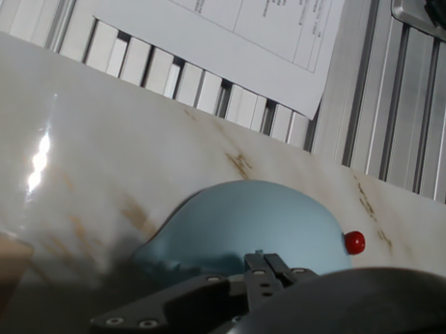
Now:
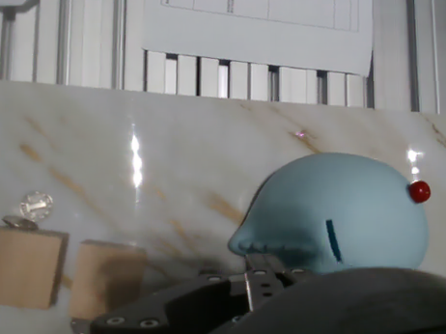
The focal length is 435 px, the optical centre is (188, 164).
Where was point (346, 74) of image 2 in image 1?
[293, 111]
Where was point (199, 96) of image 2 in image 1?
[143, 87]
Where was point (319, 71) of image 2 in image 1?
[268, 101]
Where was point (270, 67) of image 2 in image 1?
[224, 81]
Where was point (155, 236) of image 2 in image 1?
[50, 231]
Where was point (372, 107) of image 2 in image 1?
[308, 151]
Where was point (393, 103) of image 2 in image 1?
[329, 153]
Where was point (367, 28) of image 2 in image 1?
[322, 72]
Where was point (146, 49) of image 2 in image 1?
[97, 18]
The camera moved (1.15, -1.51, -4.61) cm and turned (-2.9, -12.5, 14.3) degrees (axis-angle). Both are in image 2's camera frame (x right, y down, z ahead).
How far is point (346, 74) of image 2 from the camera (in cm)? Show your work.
In image 1: (293, 111)
Lens distortion: small
Without the rotation = (293, 111) rotated by (2.9, 12.5, -14.3) degrees = (380, 45)
Parallax in x = 380 - 346 = 34 px
Pixels from centre = 380 - 188 = 192 px
Depth = (focal length * move right - pixels from centre * move ahead) / parallax = (435 * 1.15 - 192 * (-4.61)) / 34 = (500.25 - (-885.12)) / 34 = 1385.37 / 34 = 40.7 cm
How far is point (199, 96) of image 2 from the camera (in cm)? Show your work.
In image 1: (143, 87)
Lens distortion: small
Without the rotation = (143, 87) rotated by (2.9, 12.5, -14.3) degrees = (217, 66)
Parallax in y = 66 - 96 = -30 px
Pixels from centre = 66 - 164 = -98 px
Depth = (focal length * move down - pixels from centre * move ahead) / parallax = (435 * (-1.51) - (-98) * (-4.61)) / (-30) = (-656.85 - 451.78) / (-30) = -1108.63 / (-30) = 37.0 cm
